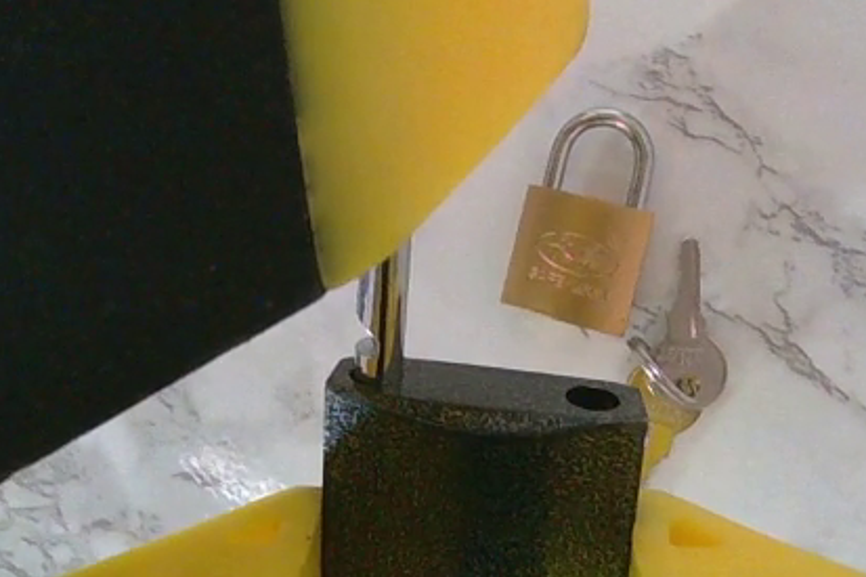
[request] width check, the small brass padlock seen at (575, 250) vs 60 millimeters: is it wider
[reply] Nope
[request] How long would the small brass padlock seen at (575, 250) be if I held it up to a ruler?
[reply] 42 millimeters
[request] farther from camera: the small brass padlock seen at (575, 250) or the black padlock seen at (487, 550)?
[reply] The small brass padlock
